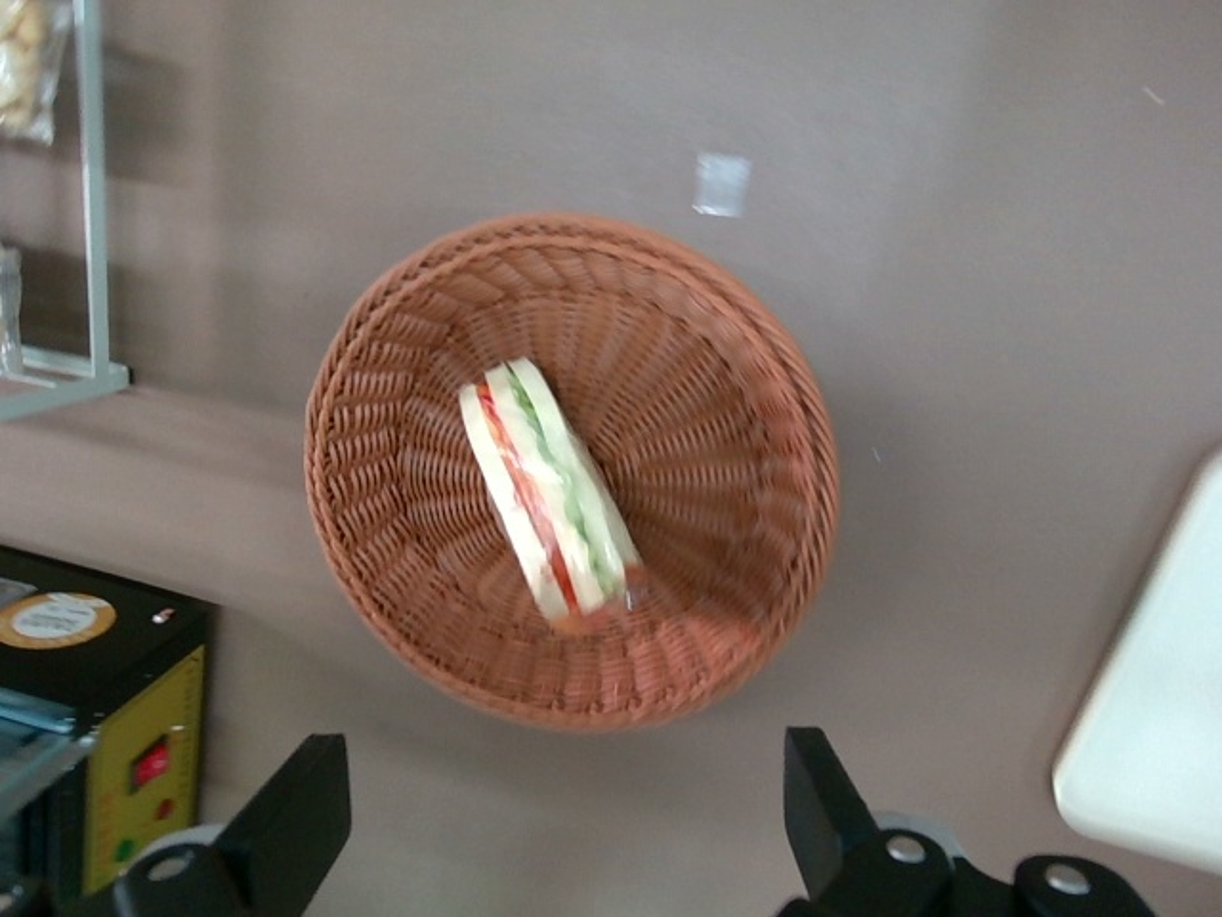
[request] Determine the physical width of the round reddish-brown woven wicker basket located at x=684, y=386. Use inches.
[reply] 11.5 in
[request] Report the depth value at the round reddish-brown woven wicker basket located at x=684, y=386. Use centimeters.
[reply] 42.4 cm
